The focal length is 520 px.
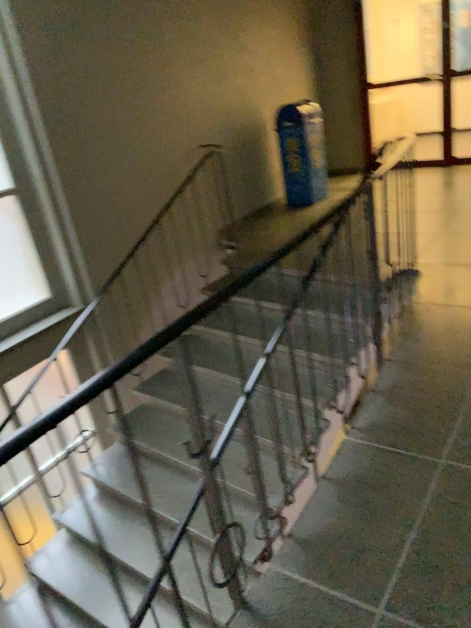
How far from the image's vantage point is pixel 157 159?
15.2ft

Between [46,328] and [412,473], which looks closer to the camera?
[412,473]

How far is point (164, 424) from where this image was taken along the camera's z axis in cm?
388

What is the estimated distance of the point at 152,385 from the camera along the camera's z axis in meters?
4.08

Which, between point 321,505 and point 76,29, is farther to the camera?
point 76,29

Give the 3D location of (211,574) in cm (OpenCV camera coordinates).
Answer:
(-13, 149, 290)

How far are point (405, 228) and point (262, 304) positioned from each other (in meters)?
1.51

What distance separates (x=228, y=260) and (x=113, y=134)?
1427mm

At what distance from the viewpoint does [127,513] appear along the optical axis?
3.55 metres

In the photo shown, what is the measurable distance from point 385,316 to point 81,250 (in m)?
2.37

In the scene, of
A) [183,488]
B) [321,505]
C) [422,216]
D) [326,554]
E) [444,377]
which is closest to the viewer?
[326,554]

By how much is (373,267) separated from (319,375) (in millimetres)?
921

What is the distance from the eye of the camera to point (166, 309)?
443 centimetres

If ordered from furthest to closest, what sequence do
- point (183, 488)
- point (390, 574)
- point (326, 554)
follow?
point (183, 488)
point (326, 554)
point (390, 574)

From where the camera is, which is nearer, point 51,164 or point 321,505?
point 321,505

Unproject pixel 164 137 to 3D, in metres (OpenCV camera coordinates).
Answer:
(-0.63, -1.53, 4.69)

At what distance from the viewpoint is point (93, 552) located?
344cm

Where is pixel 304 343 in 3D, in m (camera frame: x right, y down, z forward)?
(0.49, 0.25, 3.62)

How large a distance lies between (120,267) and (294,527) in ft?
9.98

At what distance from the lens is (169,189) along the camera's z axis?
4.78m

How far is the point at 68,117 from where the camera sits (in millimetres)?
3811

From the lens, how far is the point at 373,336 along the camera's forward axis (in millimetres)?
2652

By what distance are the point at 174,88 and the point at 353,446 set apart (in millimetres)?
3807
